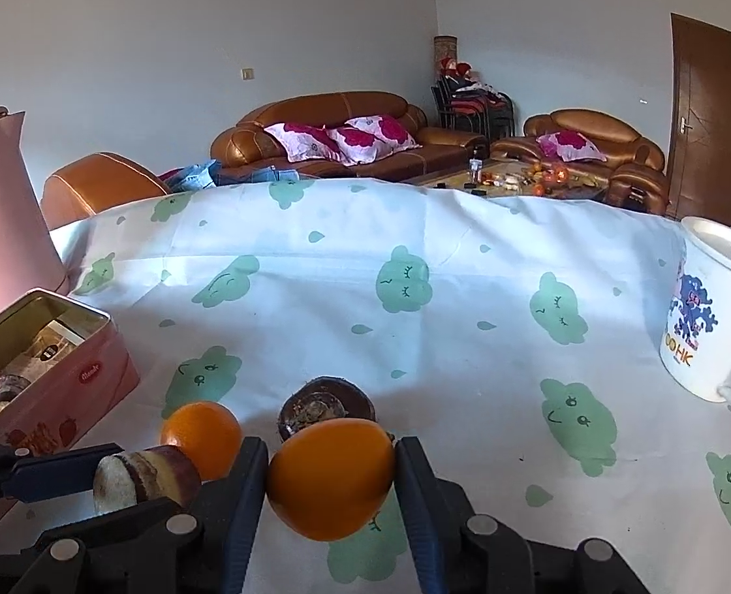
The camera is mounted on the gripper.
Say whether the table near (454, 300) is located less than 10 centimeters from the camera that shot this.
no
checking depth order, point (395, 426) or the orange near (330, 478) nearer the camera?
the orange near (330, 478)
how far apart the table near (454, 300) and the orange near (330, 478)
around 21.4 centimeters
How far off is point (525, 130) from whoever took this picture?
around 344.9 centimeters
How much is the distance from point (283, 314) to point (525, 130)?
around 392.0 centimeters
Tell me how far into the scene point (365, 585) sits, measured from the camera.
around 12.1 centimeters
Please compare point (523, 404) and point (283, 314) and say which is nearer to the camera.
point (523, 404)
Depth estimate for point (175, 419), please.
around 16.1 centimeters
